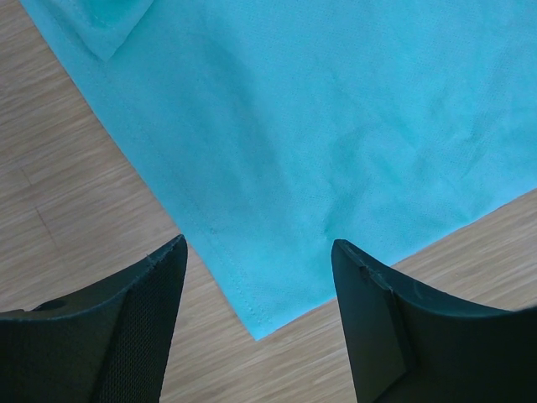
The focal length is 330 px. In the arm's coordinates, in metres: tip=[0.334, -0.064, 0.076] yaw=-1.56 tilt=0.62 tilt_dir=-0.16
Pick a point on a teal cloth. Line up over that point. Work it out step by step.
Teal cloth: pixel (288, 128)
Going straight down, the gripper lands at: (250, 205)
Error right in the picture ≈ 0.023 m
Error up in the picture ≈ 0.049 m
Picture right, in the arm's axes = (cos(yaw), sin(yaw)) = (cos(-1.56), sin(-1.56)) = (0.011, -1.000)
Picture up, in the arm's axes = (-sin(yaw), cos(yaw)) = (1.000, 0.011)
Move = error right × picture right + error up × picture up = 0.023 × (0.011, -1.000) + 0.049 × (1.000, 0.011) = (0.049, -0.022) m
New position = tip + move = (0.334, -0.064) + (0.049, -0.022) = (0.383, -0.086) m
Length of the move = √(0.049² + (-0.022)²) = 0.054 m
Lined up before moving (within 0.02 m)? 0.054 ≥ 0.02, so no
